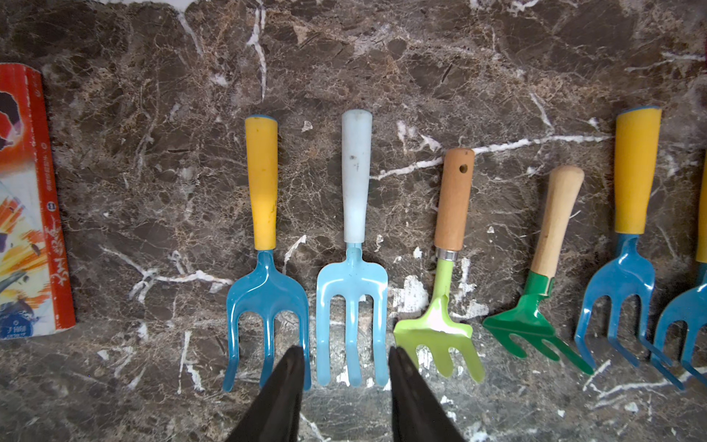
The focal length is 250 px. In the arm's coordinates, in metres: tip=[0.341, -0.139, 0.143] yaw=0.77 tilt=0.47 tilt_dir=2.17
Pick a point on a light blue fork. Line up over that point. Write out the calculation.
Light blue fork: pixel (352, 278)
Where the gripper would land: (333, 281)
Gap right in the picture ~ 0.016 m
Gap up in the picture ~ 0.002 m
Picture right, in the arm's axes = (cos(yaw), sin(yaw)) = (cos(0.77), sin(0.77)) = (0.718, 0.696)
Picture up, in the arm's axes = (-sin(yaw), cos(yaw)) = (-0.696, 0.718)
Move = gap right * picture right + gap up * picture up = 0.016 * (0.718, 0.696) + 0.002 * (-0.696, 0.718) = (0.010, 0.013) m
Goal = tip + move = (0.341, -0.139) + (0.010, 0.013) = (0.351, -0.126) m
Length of the move = sqrt(0.010**2 + 0.013**2) = 0.016 m
Lined up before moving (within 0.02 m)? 0.016 < 0.02, so yes
